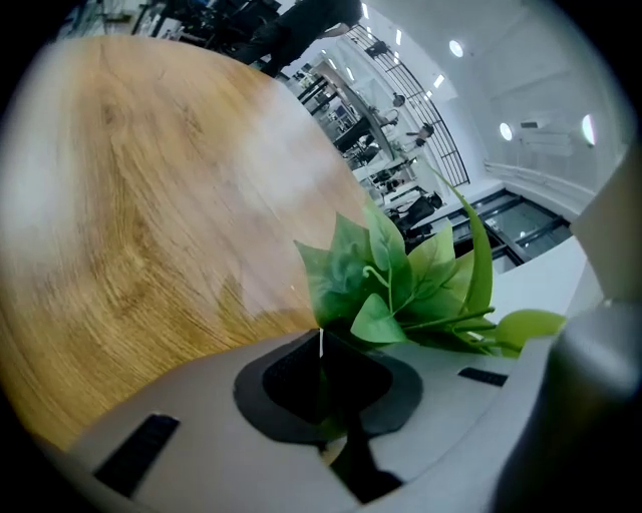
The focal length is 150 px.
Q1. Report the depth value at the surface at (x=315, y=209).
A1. 0.247 m

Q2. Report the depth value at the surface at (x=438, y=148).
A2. 3.731 m

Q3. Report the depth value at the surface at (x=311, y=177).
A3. 0.285 m

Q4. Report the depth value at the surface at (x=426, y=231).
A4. 4.233 m

